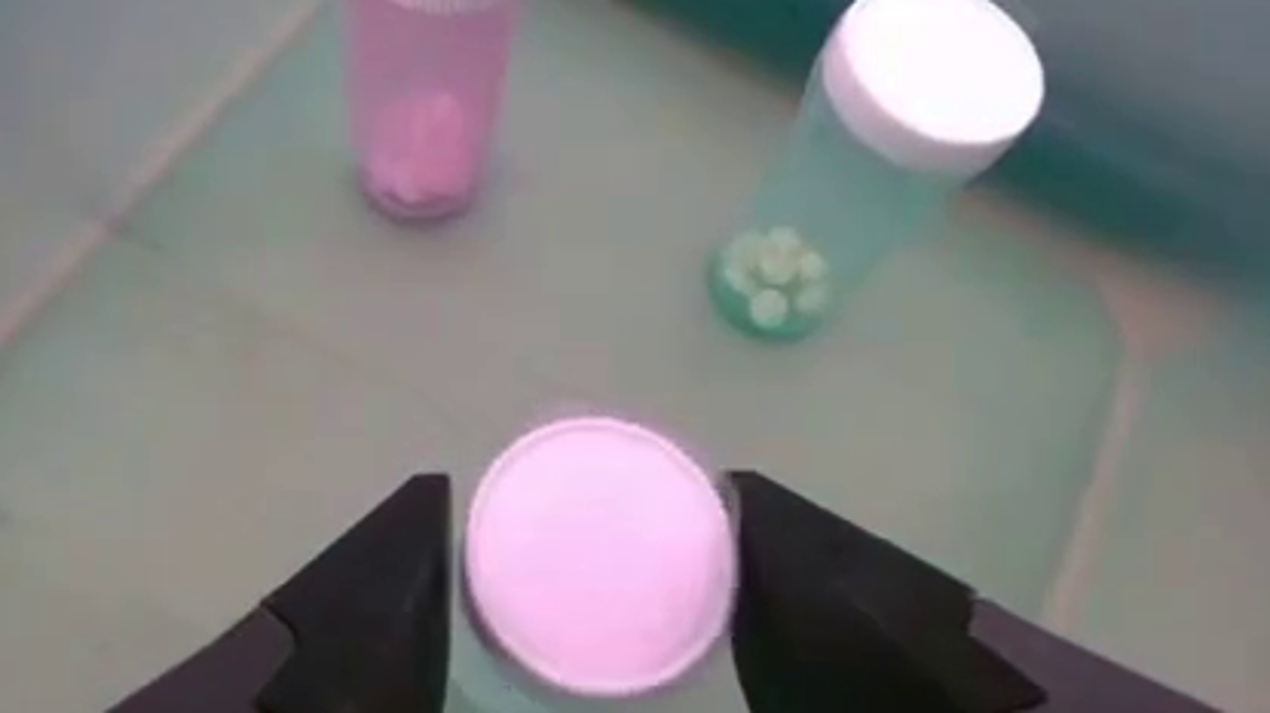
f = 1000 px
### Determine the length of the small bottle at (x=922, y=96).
Approx. 2.5 in

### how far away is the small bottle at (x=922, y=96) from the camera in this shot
Approx. 4.8 in

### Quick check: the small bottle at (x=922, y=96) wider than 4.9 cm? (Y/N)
N

